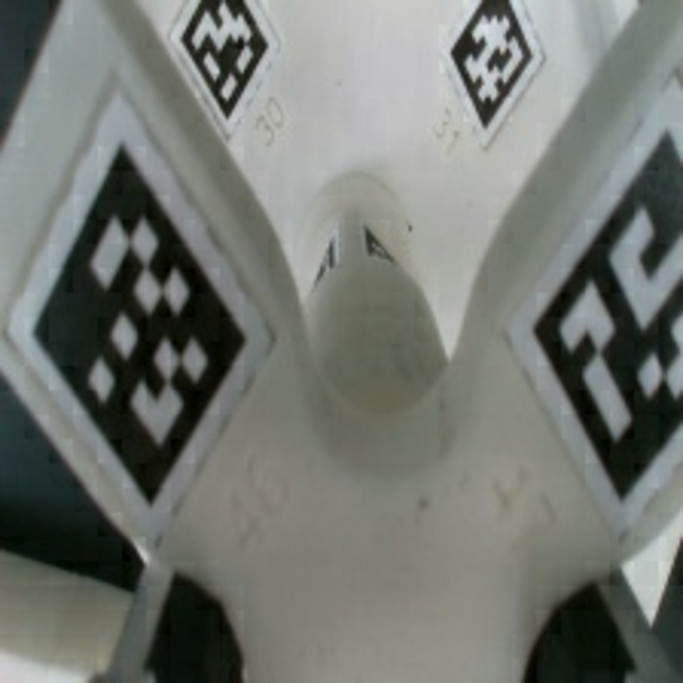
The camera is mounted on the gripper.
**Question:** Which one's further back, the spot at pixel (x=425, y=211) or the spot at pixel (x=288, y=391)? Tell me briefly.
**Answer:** That would be the spot at pixel (x=425, y=211).

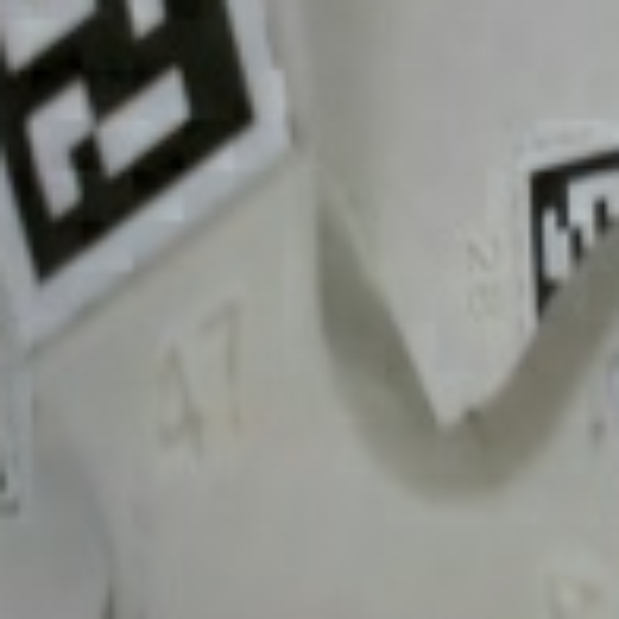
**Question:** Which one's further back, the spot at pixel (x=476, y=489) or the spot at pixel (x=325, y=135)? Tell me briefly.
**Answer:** That would be the spot at pixel (x=325, y=135).

